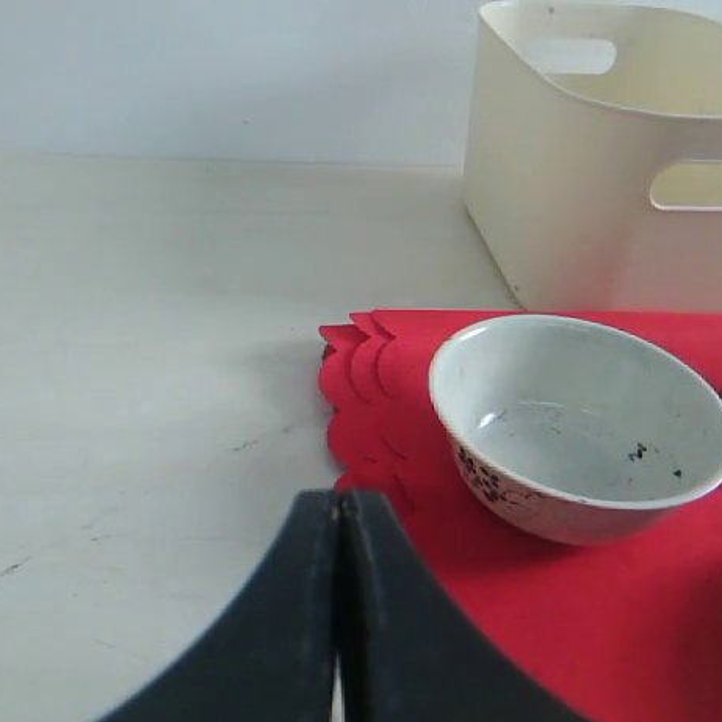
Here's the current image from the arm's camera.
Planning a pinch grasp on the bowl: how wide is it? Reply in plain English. Somewhere near 4 inches.
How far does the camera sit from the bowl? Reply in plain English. The bowl sits about 15 inches away.
